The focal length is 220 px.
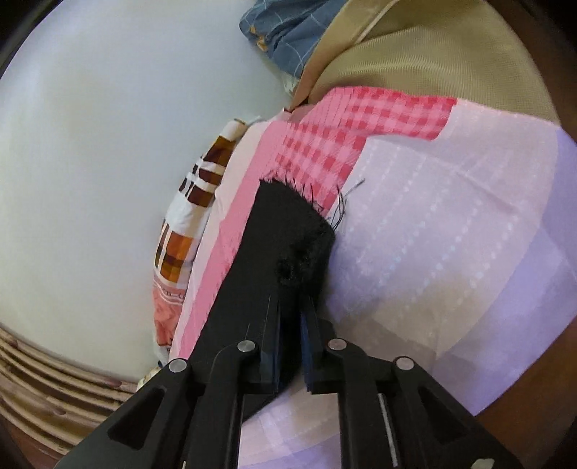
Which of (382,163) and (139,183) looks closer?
(382,163)

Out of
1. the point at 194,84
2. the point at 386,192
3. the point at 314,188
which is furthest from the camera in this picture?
the point at 194,84

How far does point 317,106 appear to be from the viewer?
34.0 cm

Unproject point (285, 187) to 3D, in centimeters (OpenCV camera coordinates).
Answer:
(-0.2, -5.7, 22.0)

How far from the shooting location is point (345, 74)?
253 mm

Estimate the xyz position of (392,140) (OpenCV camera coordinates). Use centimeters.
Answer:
(6.9, -6.9, 12.4)

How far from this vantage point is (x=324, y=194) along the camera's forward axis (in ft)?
0.57

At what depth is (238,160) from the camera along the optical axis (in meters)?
0.49

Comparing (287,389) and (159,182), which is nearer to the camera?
(287,389)

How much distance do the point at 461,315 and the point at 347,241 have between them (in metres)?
0.08

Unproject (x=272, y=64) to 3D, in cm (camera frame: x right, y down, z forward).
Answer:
(-5.1, -60.3, 56.6)

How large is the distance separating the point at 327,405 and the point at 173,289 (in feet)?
2.30

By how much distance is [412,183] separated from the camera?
0.11m

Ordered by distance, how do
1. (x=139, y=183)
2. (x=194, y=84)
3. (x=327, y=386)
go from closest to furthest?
1. (x=327, y=386)
2. (x=194, y=84)
3. (x=139, y=183)

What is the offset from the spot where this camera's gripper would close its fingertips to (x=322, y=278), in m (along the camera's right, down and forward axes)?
(0.022, -0.013, 0.019)

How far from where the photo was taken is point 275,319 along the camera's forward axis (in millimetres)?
99

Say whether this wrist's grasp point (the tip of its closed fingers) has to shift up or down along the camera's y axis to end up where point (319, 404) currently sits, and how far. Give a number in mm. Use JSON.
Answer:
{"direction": "down", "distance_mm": 72}

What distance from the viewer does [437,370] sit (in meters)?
0.07

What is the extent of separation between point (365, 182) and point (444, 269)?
7.7cm

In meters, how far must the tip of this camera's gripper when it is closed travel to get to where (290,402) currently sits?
0.09

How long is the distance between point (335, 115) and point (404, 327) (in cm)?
30.6

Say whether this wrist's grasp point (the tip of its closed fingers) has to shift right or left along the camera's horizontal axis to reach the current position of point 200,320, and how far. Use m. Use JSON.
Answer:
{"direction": "left", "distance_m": 0.189}

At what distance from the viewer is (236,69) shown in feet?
1.79

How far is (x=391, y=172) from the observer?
12.0 centimetres

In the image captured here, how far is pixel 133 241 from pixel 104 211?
0.554 feet

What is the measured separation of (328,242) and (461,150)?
4.20 inches

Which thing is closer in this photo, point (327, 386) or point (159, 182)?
point (327, 386)
